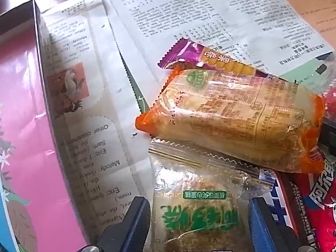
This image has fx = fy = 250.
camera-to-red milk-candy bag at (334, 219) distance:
4.4 inches.
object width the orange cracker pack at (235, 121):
1.8 inches.
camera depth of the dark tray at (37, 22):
5.6 inches.
